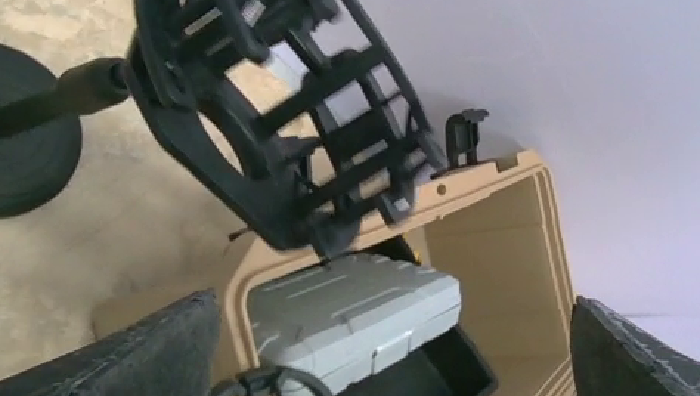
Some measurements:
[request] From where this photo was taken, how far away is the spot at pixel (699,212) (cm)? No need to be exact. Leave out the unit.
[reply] 69
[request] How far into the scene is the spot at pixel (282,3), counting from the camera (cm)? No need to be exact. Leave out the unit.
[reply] 16
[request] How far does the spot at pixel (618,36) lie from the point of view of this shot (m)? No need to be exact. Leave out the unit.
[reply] 0.50
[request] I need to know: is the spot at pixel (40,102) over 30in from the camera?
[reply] No
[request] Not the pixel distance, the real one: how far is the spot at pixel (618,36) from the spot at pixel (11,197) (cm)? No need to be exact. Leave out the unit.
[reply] 46
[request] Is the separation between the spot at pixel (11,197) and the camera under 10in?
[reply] No
